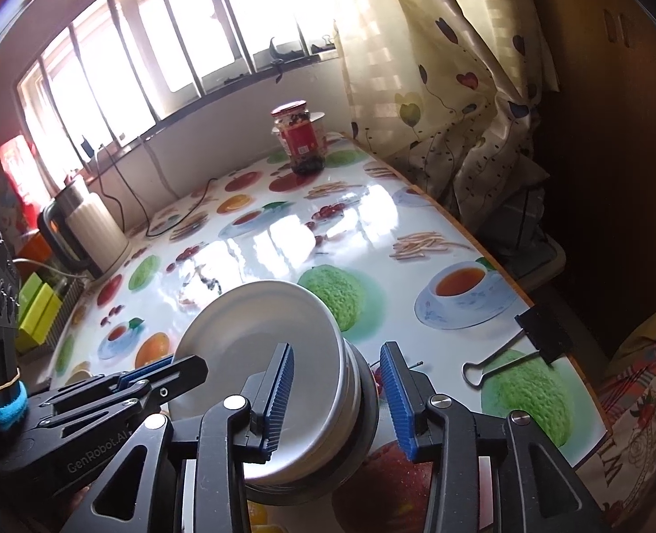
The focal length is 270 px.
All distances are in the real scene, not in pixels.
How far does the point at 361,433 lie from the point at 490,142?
53.9cm

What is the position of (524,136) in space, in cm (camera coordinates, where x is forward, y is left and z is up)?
(38.8, -38.1, 26.2)

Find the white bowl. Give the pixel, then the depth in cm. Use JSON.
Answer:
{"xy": [255, 332], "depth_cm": 15.7}

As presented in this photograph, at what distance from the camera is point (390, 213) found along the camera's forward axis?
0.326 meters

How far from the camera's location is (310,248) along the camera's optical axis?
0.322 m

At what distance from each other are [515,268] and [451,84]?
47.2 centimetres

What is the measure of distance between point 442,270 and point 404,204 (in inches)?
4.80

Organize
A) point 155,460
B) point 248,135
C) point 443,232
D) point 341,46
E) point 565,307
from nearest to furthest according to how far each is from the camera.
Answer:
point 155,460
point 443,232
point 341,46
point 248,135
point 565,307

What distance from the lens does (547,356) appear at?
0.487ft

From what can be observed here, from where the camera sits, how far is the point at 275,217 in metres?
0.405

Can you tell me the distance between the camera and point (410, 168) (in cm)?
55.8

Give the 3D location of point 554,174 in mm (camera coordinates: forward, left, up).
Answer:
(617, -727, 309)

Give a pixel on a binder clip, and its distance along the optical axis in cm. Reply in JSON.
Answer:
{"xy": [525, 345], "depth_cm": 16.4}

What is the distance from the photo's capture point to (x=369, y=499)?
0.124 meters

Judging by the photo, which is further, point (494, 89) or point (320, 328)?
point (494, 89)

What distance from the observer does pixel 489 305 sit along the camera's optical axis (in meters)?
0.200

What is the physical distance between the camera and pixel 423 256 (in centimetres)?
26.2

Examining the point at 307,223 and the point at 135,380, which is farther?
the point at 307,223

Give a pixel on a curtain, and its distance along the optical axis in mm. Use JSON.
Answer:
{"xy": [446, 101], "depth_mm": 457}

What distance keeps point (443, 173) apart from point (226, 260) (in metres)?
0.444

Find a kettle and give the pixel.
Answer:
[91, 230]
